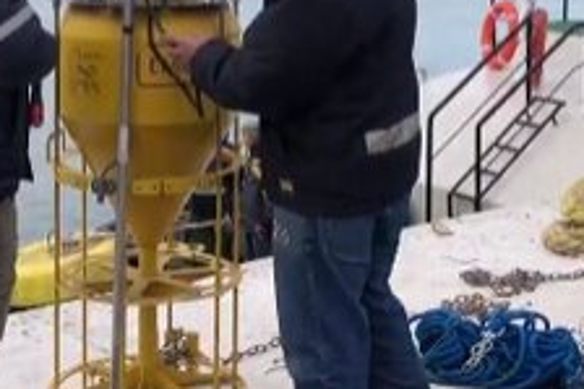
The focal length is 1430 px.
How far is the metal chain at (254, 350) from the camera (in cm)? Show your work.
Edges: (234, 358), (280, 341)
True size ≈ 17.3 cm
Size in pixels = sqrt((280 - 234)^2 + (358 - 341)^2) = 49 px
Depth = focal length * true size / size in pixels = 1430 * 17.3 / 49 = 504.9 cm
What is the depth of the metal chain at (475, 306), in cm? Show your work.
Edges: (441, 304), (509, 304)
True size ≈ 26.7 cm
Size in pixels = 509 - 441 = 68 px
Depth = focal length * true size / size in pixels = 1430 * 26.7 / 68 = 561.5 cm
